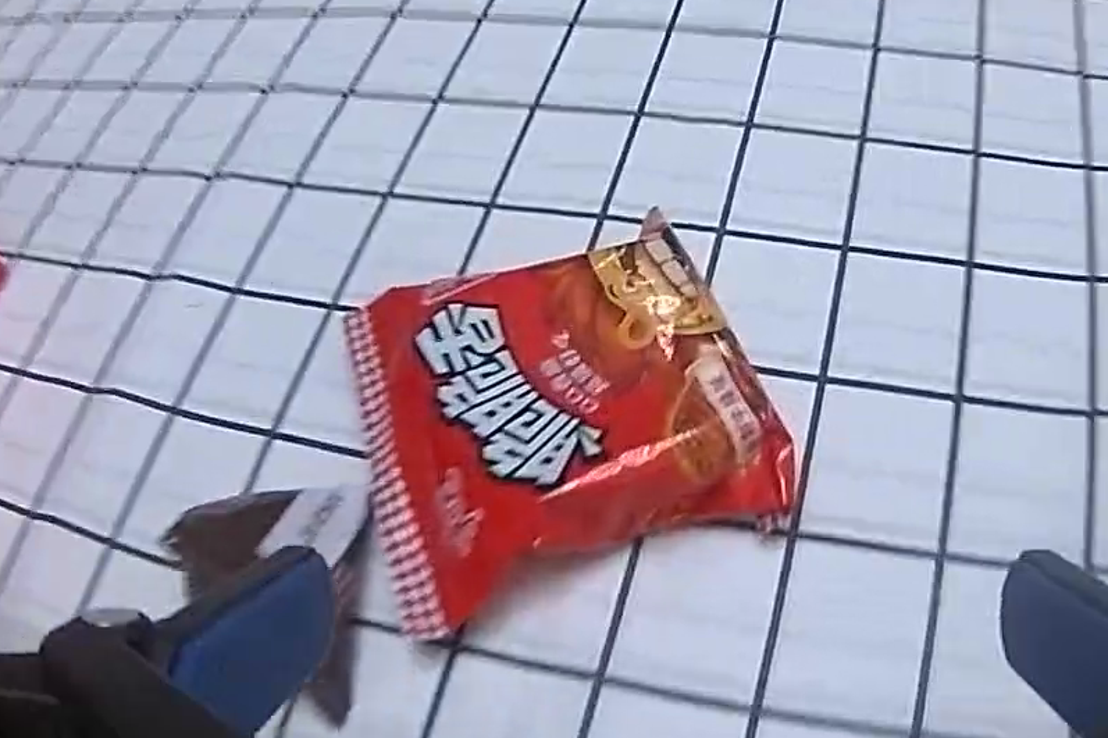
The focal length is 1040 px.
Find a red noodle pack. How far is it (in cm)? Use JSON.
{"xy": [581, 402], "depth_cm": 24.7}
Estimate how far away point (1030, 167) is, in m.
0.317
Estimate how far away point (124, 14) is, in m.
0.426
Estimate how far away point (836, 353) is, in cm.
28.5
